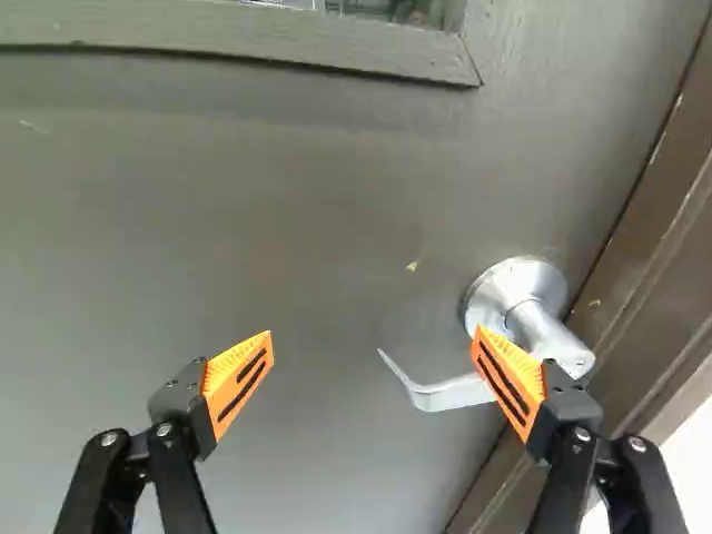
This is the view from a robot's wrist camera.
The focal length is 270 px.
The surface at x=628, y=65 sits 151 millimeters from the camera.
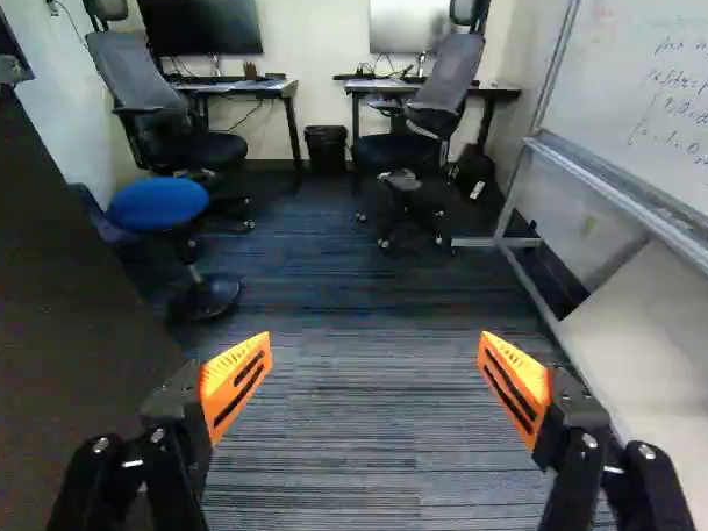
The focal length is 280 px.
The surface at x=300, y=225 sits 1972 millimeters from the camera.
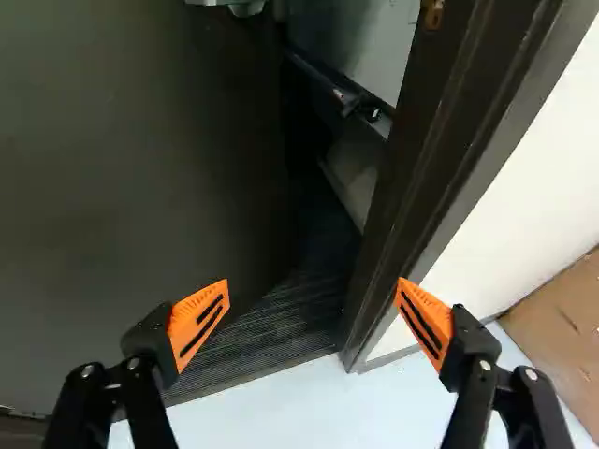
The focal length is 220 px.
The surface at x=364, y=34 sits 798 millimeters from the camera.
